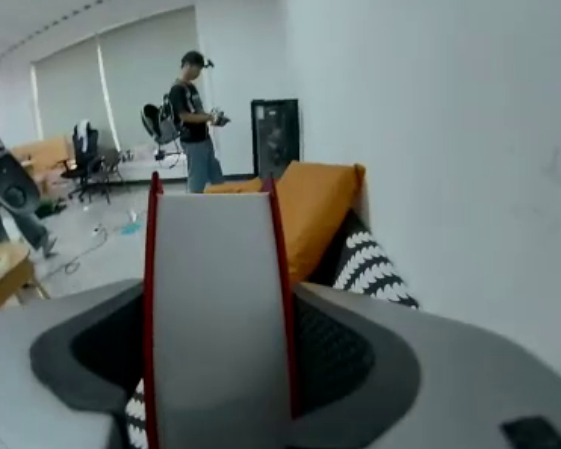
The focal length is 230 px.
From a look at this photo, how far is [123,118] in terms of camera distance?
2.652m

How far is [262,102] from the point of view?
1.641 m

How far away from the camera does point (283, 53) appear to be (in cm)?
222.0

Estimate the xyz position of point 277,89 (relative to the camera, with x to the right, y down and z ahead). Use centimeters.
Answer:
(2.3, -159.4, 243.9)

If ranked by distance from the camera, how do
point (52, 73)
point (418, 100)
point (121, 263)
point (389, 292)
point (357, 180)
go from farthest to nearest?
1. point (52, 73)
2. point (121, 263)
3. point (357, 180)
4. point (389, 292)
5. point (418, 100)

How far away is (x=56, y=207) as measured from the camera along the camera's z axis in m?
2.204

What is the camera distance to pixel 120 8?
1.679 m

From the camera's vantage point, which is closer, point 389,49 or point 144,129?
point 389,49

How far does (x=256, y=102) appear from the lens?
1.651m

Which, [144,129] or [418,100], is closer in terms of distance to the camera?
[418,100]

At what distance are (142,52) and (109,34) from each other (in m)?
0.697

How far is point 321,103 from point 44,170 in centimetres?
468.9

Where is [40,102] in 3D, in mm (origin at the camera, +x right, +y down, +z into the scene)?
(-4247, -2059, 2224)

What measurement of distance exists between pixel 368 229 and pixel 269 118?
1363mm

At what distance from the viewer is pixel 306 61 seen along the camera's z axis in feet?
4.205

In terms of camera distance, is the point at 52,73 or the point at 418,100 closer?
the point at 418,100

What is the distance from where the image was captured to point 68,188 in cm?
281.4

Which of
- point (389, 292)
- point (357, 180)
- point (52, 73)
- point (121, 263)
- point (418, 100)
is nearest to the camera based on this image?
point (418, 100)

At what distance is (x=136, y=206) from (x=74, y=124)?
2.177 metres

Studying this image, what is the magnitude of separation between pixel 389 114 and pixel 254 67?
2483 millimetres

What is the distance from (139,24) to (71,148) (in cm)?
239.9

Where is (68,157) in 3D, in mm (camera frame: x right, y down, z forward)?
(-3506, -992, 2639)

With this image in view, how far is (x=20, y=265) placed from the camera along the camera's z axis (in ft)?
2.228
